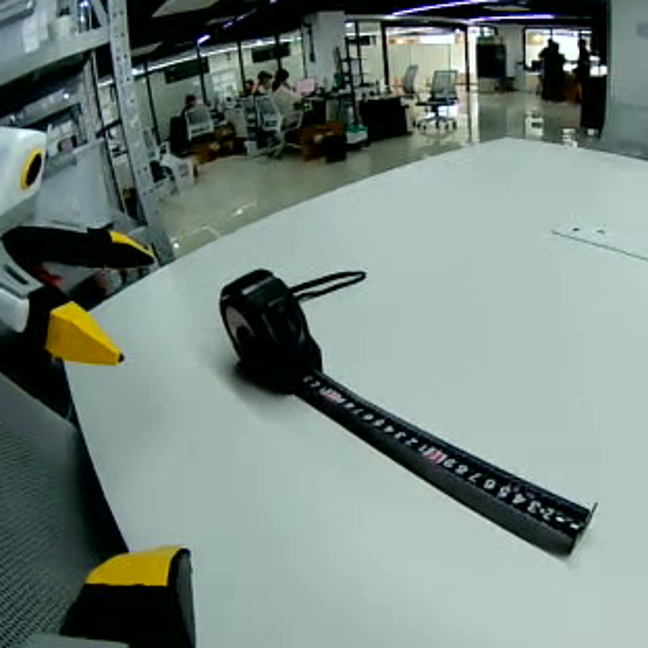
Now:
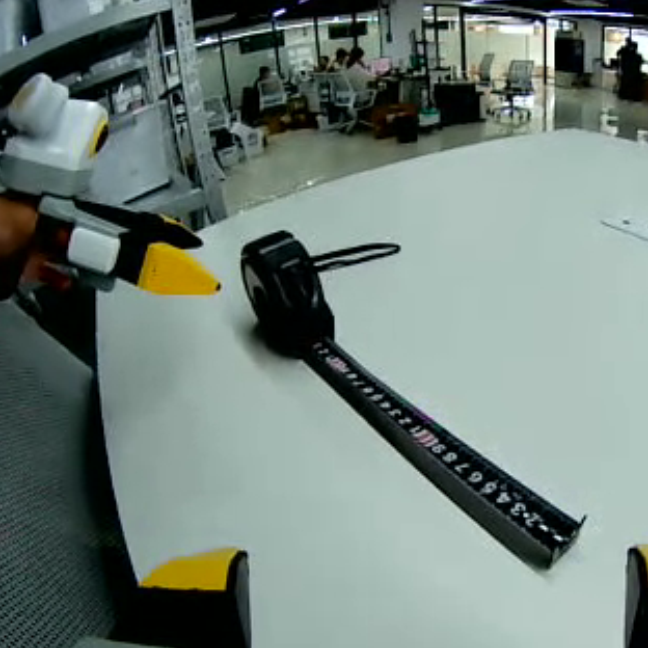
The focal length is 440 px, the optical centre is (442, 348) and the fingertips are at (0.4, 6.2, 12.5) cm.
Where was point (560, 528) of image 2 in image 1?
[574, 517]
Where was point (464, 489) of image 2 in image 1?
[480, 496]
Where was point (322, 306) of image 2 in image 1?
[309, 340]
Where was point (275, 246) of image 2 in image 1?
[257, 285]
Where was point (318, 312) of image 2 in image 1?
[305, 347]
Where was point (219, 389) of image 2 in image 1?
[215, 432]
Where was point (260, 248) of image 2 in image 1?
[242, 288]
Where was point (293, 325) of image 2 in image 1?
[282, 361]
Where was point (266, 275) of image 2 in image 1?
[253, 315]
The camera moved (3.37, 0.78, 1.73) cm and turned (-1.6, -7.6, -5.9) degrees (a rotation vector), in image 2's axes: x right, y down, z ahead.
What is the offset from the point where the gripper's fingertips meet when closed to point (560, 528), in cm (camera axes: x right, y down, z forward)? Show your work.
Match in image 1: (574, 517)
Lens distortion: noticeable, but triangulation still works here
With the camera's turn undone = (574, 517) rotated by (1.6, 7.6, 5.9) degrees = (620, 527)
Shift in x = 620 − 560 = 60 px
Pixels from centre = 620 − 442 = 178 px
Depth = (focal length × move right − pixels from centre × move ahead) / shift = (440 × 3.37 − 178 × 1.73) / 60 = (1482.8 − 307.94) / 60 = 1174.86 / 60 = 19.6 cm
Right of the camera ≈ 5.7 cm
Down from the camera ≈ 8.7 cm
Offset = (right, down, depth) − fingertips = (5.7, 8.7, 19.6) − (0.4, 6.2, 12.5) = (5.3, 2.5, 7.1) cm
Between the fingers? no
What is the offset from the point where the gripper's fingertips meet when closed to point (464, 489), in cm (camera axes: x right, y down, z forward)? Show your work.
Match in image 1: (480, 496)
Lens distortion: small
With the camera's turn undone = (480, 496) rotated by (1.6, 7.6, 5.9) degrees = (524, 491)
Shift in x = 524 − 464 = 60 px
Pixels from centre = 524 − 442 = 82 px
Depth = (focal length × move right − pixels from centre × move ahead) / shift = (440 × 3.37 − 82 × 1.73) / 60 = (1482.8 − 141.86) / 60 = 1340.94 / 60 = 22.3 cm
Right of the camera ≈ 1.2 cm
Down from the camera ≈ 7.4 cm
Offset = (right, down, depth) − fingertips = (1.2, 7.4, 22.3) − (0.4, 6.2, 12.5) = (0.8, 1.2, 9.8) cm
Between the fingers? no
